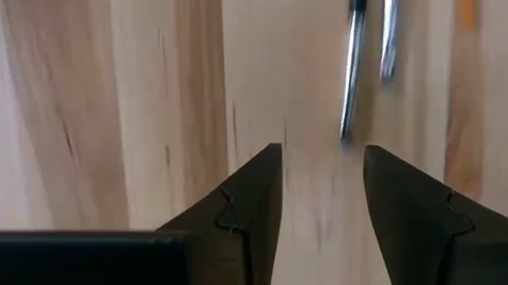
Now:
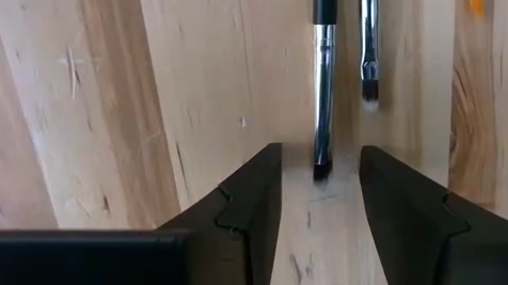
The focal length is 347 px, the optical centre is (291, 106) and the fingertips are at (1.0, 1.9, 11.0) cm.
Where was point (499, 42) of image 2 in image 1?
[485, 54]
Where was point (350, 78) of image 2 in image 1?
[373, 65]
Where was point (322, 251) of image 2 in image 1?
[342, 212]
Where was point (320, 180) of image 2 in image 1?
[346, 145]
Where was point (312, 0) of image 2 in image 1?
out of view
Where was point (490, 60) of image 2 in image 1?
[478, 67]
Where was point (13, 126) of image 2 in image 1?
[105, 82]
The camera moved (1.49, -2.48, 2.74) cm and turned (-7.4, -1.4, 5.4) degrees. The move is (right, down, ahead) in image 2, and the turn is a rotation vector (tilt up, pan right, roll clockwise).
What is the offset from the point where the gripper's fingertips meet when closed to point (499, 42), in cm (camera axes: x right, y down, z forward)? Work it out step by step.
Same point in image 1: (485, 54)
Lens distortion: small
Corrected for the turn = (485, 54) rotated by (7.4, 1.4, -5.4) degrees = (495, -14)
Shift in y = -14 - 42 = -56 px
Pixels from centre = -14 - 106 = -120 px
Depth = (focal length · move down - pixels from centre · move ahead) / shift = (347 · (-2.48) - (-120) · 2.74) / (-56) = (-860.56 - (-328.8)) / (-56) = -531.76 / (-56) = 9.5 cm
Right of the camera = (x - centre x) · depth / focal length = (499 - 291) · 9.5 / 347 = 5.7 cm
Down from the camera = (y - centre y) · depth / focal length = (42 - 106) · 9.5 / 347 = -1.8 cm
Offset = (right, down, depth) - fingertips = (5.7, -1.8, 9.5) - (1.0, 1.9, 11.0) = (4.7, -3.7, -1.5) cm
Would the fingertips close on that exact spot? no
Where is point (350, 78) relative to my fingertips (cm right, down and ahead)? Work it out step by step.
Same point in image 1: (373, 65)
Lens distortion: small
Corrected for the turn = (373, 65) rotated by (7.4, 1.4, -5.4) degrees = (378, 10)
Shift in y = 10 - 78 = -68 px
Pixels from centre = 10 - 106 = -96 px
Depth = (focal length · move down - pixels from centre · move ahead) / shift = (347 · (-2.48) - (-96) · 2.74) / (-68) = (-860.56 - (-263.04)) / (-68) = -597.52 / (-68) = 8.8 cm
Right of the camera = (x - centre x) · depth / focal length = (350 - 291) · 8.8 / 347 = 1.5 cm
Down from the camera = (y - centre y) · depth / focal length = (78 - 106) · 8.8 / 347 = -0.7 cm
Offset = (right, down, depth) - fingertips = (1.5, -0.7, 8.8) - (1.0, 1.9, 11.0) = (0.5, -2.6, -2.2) cm
Would the fingertips close on that exact spot? no
